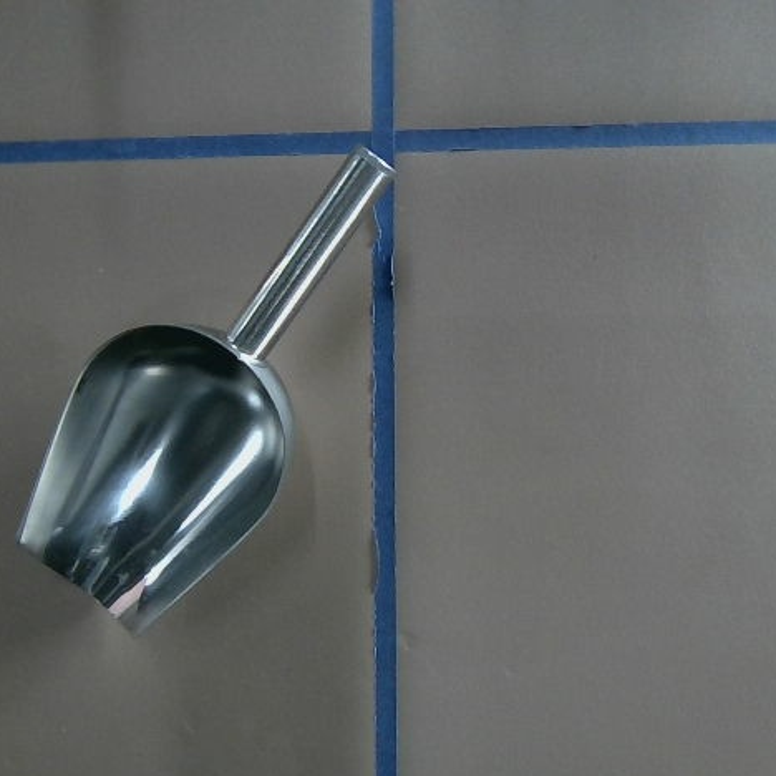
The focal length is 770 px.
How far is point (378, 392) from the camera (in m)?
0.35
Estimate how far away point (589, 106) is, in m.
0.34
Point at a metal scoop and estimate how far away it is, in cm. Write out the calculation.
Location: (164, 465)
Edges: (68, 579), (387, 165)
Size in the image = √((387 − 68)² + (579 − 165)²) = 523 px
Physical size ≈ 22.8 cm
Distance from the camera = focal length × physical size ÷ size in the image = 770 × 22.8 ÷ 523 = 33.6 cm
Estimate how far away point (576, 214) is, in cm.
34.5
